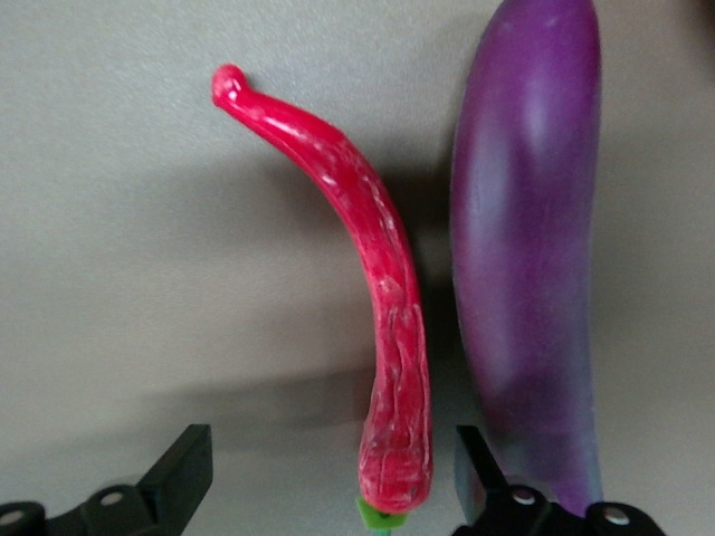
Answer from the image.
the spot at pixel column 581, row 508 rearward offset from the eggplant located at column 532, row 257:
2.9 cm.
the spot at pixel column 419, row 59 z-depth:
13.0 cm.
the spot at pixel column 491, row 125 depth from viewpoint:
11.5 cm.
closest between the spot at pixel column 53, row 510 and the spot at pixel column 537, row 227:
The spot at pixel column 537, row 227.
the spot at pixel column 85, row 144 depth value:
13.2 cm.
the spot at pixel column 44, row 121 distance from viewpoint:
12.9 cm.
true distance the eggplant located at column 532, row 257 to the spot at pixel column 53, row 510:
20.5 cm.
